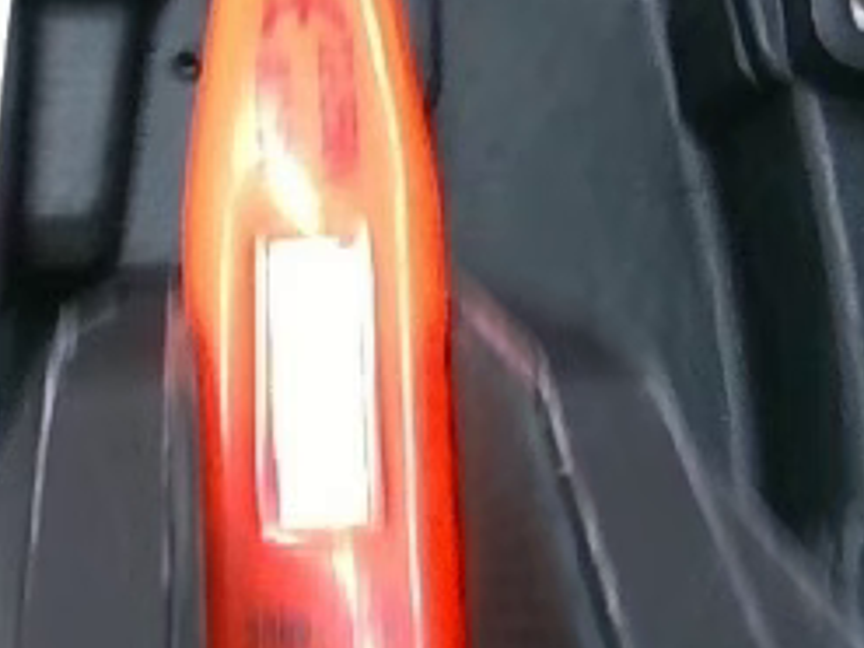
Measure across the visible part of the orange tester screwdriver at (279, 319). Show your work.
Real size ~ 1.7 cm
Edges: (187, 321), (446, 317)
Size in pixels = sqrt((446 - 187)**2 + (321 - 317)**2) = 259 px
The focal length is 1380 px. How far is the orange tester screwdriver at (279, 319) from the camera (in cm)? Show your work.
Depth = focal length * real size / size in pixels = 1380 * 1.7 / 259 = 9.1 cm
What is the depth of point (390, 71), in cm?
9.7
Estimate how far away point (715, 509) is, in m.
0.065
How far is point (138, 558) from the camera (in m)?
0.064
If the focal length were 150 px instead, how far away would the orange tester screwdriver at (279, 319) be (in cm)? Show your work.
Depth = focal length * real size / size in pixels = 150 * 1.7 / 259 = 1.0 cm
